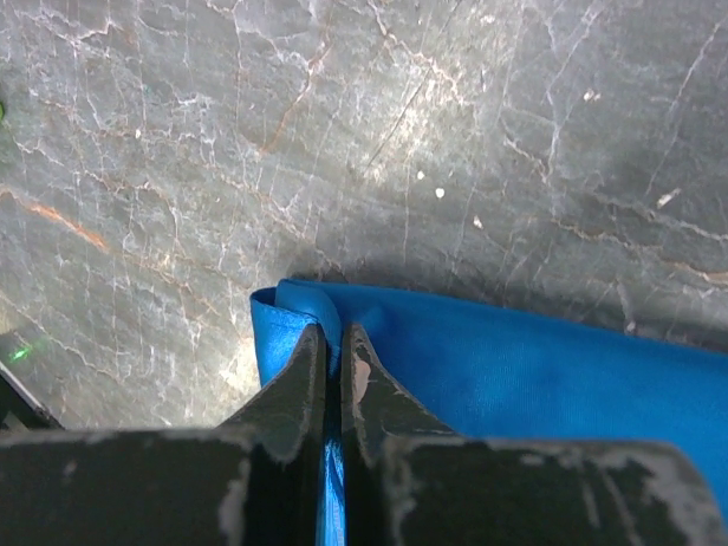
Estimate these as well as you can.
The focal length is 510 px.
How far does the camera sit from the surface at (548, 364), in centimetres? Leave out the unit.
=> 14.4
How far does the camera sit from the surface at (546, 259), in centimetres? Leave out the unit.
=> 14.2
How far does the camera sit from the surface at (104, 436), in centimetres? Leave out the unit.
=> 3.3
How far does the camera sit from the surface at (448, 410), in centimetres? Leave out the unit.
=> 16.2
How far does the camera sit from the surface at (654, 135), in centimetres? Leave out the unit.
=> 12.0
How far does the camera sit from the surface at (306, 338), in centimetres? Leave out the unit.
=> 12.9
